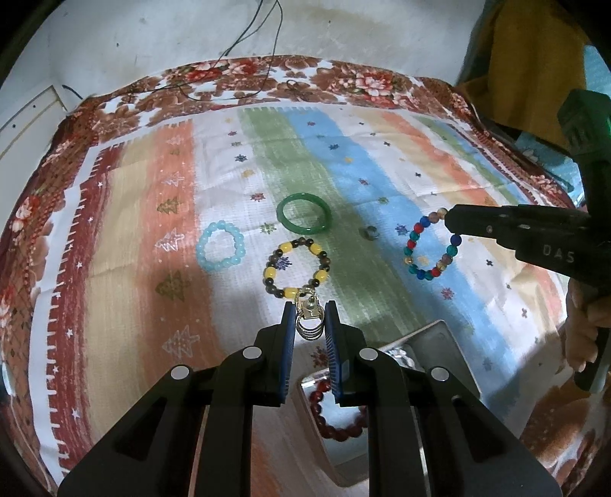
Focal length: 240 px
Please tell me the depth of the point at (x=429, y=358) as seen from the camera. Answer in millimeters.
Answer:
About 194 mm from the camera.
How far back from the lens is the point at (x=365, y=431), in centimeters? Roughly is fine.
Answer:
17 cm or so.
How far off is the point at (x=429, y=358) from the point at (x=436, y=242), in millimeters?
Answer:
Around 202 mm, point to point.
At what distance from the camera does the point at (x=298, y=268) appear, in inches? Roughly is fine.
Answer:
Maybe 11 in.
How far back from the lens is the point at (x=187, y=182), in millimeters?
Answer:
About 332 mm from the camera.
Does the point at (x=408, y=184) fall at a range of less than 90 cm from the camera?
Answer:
Yes
